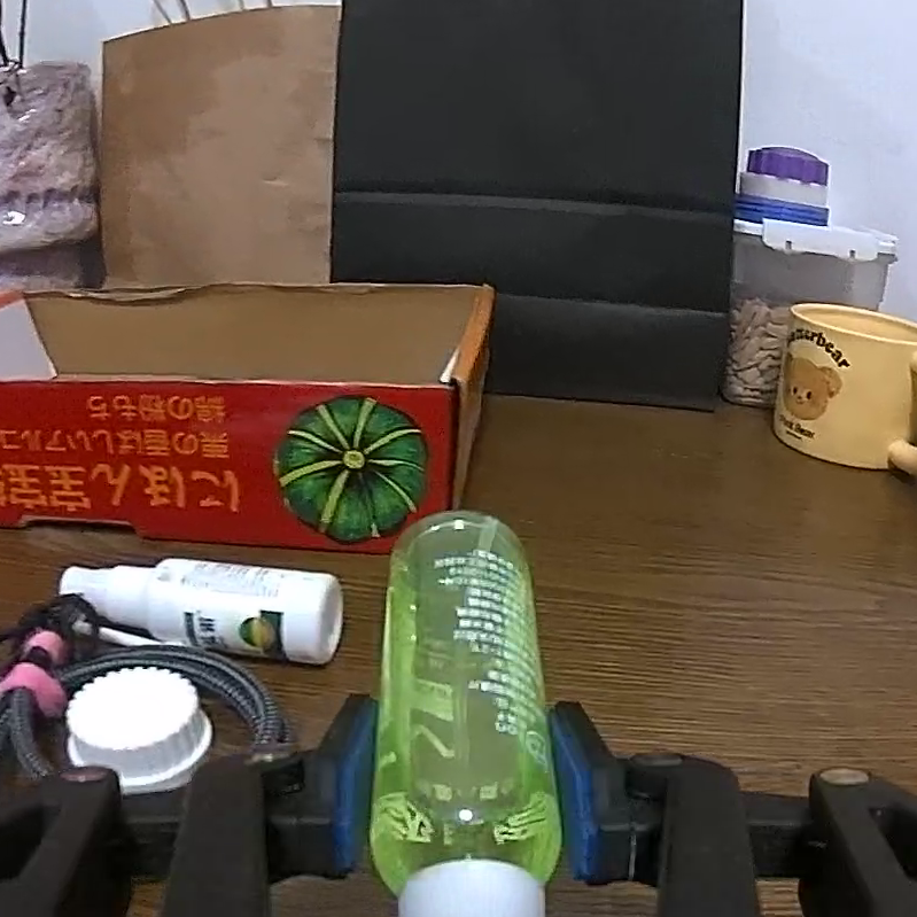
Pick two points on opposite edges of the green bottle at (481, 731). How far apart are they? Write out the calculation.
True span ≈ 2.5 cm
Edge pixels: (378, 731), (548, 731)
Apparent span = 548 - 378 = 170 px
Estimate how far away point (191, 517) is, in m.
0.336
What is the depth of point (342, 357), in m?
0.535
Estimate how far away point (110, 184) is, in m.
0.600
